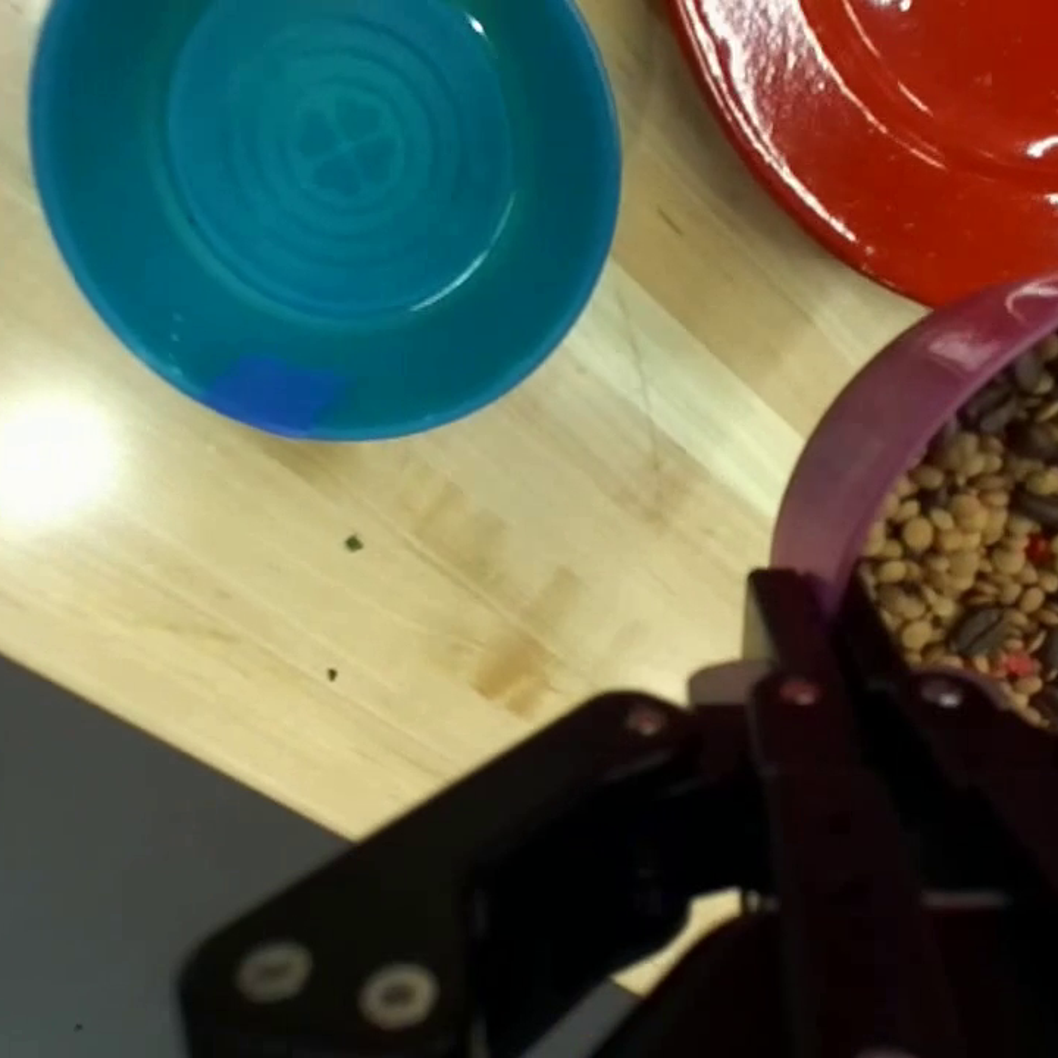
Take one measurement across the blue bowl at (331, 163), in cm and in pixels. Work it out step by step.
Physical size: about 11.7 cm
Opposite edges: (49, 220), (613, 220)
Size in the image = 613 - 49 = 564 px
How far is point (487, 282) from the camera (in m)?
0.28
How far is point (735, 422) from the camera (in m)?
0.33
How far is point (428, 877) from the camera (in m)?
0.09
